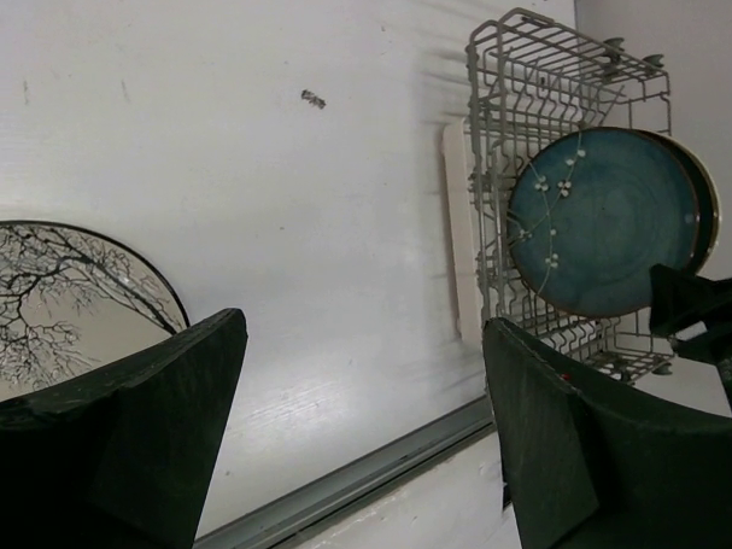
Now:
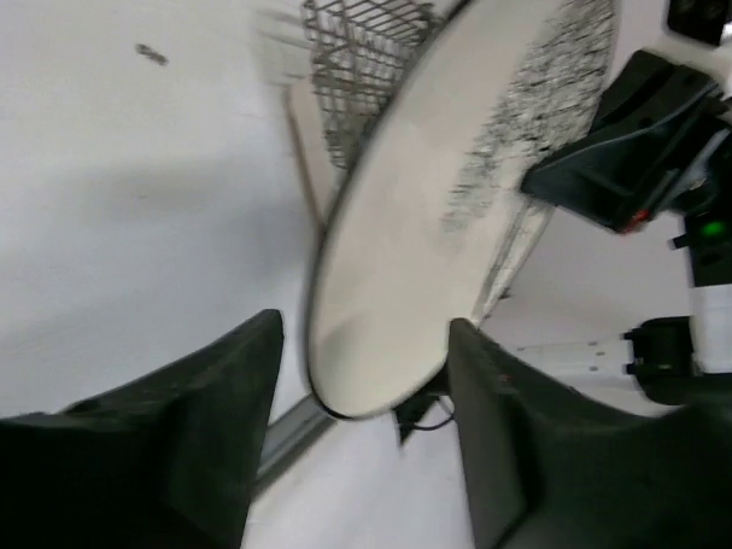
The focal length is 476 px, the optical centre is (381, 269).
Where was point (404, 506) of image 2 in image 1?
out of view
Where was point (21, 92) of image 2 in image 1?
[199, 135]
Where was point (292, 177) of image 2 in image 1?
[432, 216]
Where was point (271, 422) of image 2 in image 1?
[366, 452]
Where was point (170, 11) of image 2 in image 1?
[338, 58]
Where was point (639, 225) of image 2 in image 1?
moved
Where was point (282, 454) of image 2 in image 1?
[372, 484]
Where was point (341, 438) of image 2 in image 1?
[436, 483]
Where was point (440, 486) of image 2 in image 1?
out of view
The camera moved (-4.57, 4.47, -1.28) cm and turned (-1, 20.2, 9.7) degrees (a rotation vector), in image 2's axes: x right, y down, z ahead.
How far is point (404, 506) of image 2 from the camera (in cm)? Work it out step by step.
In image 1: out of view, so can't triangulate
Depth by eye ≈ 72.5 cm
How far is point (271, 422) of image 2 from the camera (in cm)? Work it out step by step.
In image 1: (366, 452)
Lens distortion: small
With the camera's turn undone = (366, 452) rotated by (1, -20.2, -9.7) degrees = (224, 469)
Disparity in x = 224 - 271 = -47 px
Pixels from centre = 224 - 381 = -157 px
Depth = (focal length * move right - pixels from centre * move ahead) / disparity = (476 * (-4.57) - (-157) * (-1.28)) / (-47) = (-2175.32 - 200.96) / (-47) = -2376.28 / (-47) = 50.6 cm
